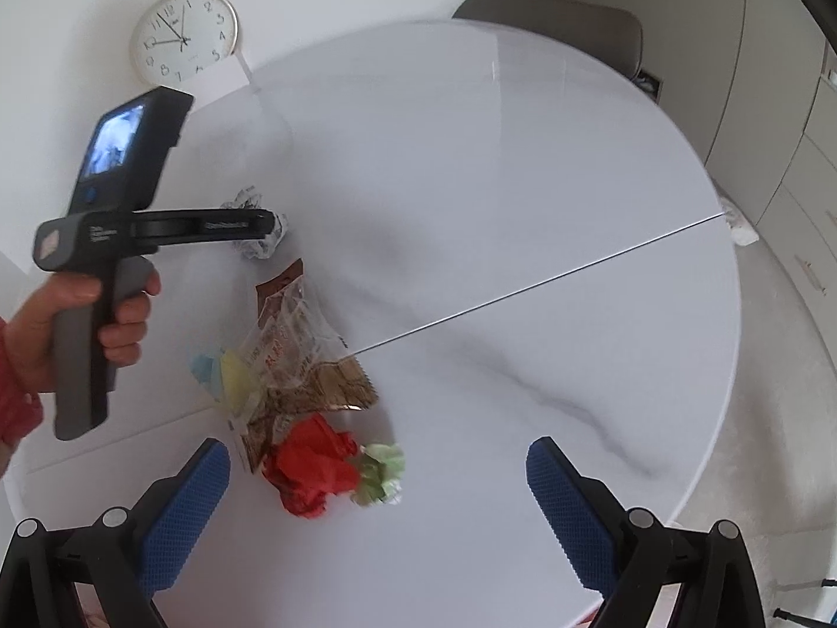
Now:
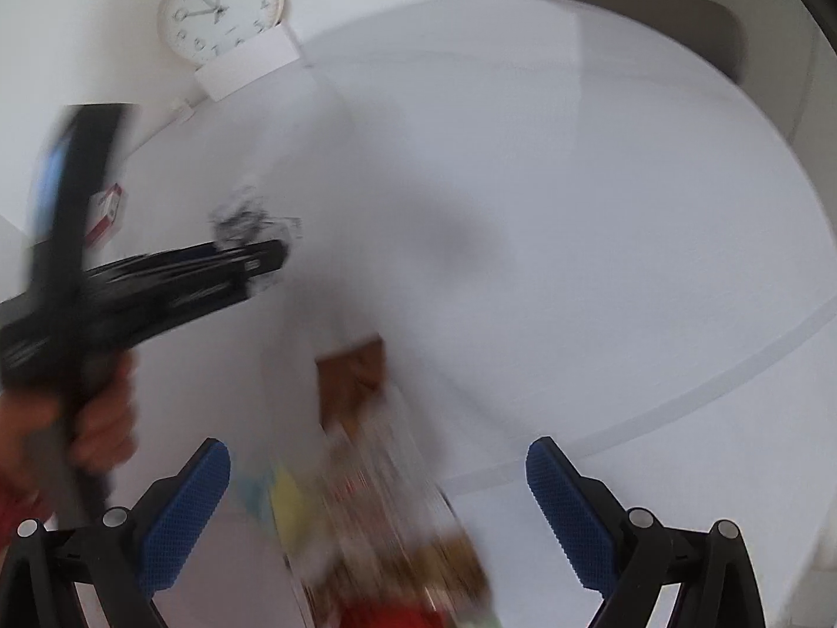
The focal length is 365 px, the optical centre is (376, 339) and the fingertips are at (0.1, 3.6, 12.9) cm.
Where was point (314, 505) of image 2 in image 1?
[252, 373]
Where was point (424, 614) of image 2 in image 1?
[329, 423]
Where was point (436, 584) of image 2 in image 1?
[336, 393]
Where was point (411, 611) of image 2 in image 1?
[318, 417]
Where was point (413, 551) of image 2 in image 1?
[317, 370]
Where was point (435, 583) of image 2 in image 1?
[335, 393]
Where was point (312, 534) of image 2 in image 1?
[250, 392]
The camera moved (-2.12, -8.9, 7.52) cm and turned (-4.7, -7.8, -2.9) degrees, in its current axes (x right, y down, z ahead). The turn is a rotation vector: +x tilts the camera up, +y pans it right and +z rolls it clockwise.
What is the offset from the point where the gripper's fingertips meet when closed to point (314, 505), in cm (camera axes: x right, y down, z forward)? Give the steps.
Same point in image 1: (252, 373)
Lens distortion: too large to triangulate
Depth ≈ 16.0 cm
Right of the camera ≈ -3.0 cm
Down from the camera ≈ 7.9 cm
Offset = (right, down, depth) − fingertips = (-3.0, 7.9, 16.0) − (0.1, 3.6, 12.9) = (-3.1, 4.3, 3.1) cm
If I closed now, would that point be between the fingertips? no
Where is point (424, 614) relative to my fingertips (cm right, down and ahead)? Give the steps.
Same point in image 1: (329, 423)
Lens distortion: too large to triangulate
Depth ≈ 11.8 cm
Right of the camera ≈ 2.0 cm
Down from the camera ≈ 11.4 cm
Offset = (right, down, depth) − fingertips = (2.0, 11.4, 11.8) − (0.1, 3.6, 12.9) = (1.9, 7.8, -1.1) cm
If I closed now, would that point be between the fingertips? no
